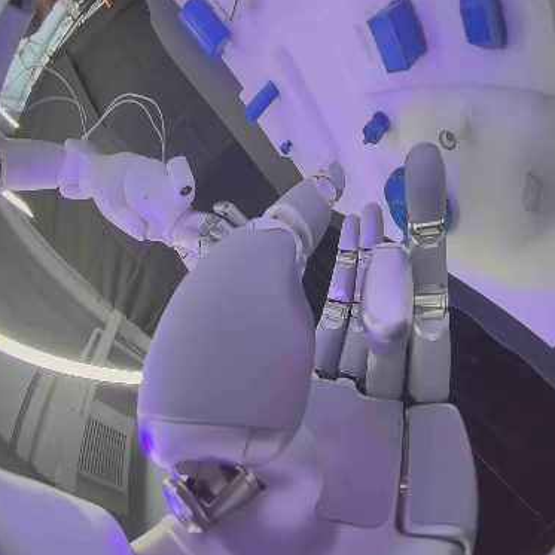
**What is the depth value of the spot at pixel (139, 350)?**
It's roughly 241.0 cm from the lens.

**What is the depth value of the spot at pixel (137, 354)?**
It's roughly 236.2 cm from the lens.

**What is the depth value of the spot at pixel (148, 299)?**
It's roughly 126.9 cm from the lens.

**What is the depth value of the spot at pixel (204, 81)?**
It's roughly 40.6 cm from the lens.

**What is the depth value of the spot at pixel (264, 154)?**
It's roughly 47.1 cm from the lens.

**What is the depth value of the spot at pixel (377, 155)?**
It's roughly 14.5 cm from the lens.

